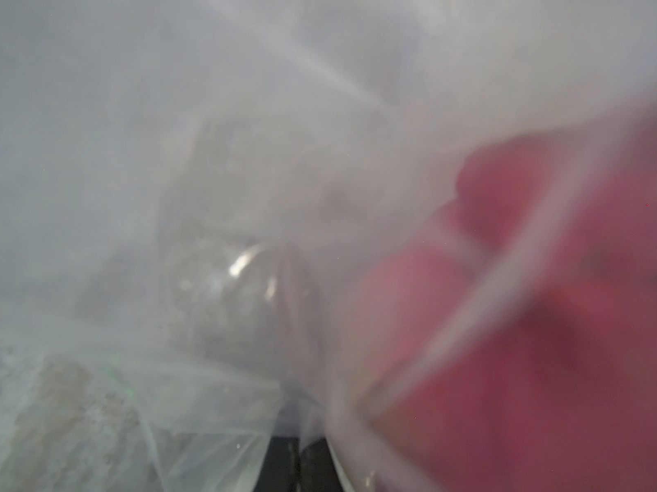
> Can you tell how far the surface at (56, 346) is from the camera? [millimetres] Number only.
66
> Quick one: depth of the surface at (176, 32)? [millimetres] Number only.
71
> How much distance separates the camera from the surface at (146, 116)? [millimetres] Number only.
70
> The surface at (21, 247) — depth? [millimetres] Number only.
61
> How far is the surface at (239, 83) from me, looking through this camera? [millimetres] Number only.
79
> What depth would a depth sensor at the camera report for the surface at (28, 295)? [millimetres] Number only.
62
